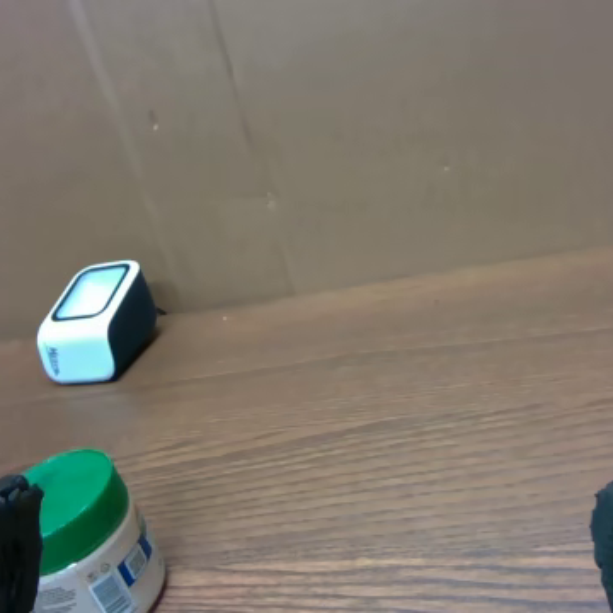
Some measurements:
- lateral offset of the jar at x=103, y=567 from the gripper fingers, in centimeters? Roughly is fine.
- Just about 12 centimeters left.
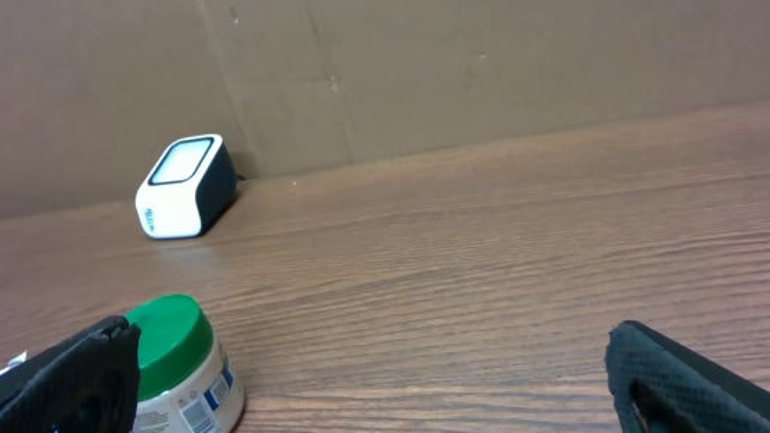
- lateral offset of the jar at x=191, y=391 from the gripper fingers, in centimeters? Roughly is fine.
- Just about 12 centimeters left.
